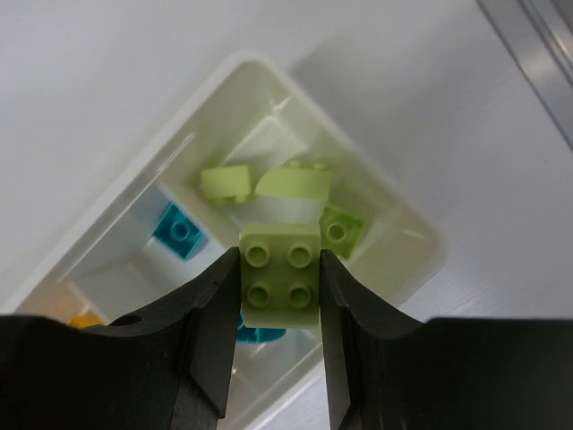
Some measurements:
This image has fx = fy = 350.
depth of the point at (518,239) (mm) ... 252
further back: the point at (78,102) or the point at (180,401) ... point at (78,102)
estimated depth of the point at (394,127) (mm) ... 252
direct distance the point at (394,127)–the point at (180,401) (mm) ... 228
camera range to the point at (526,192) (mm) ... 249
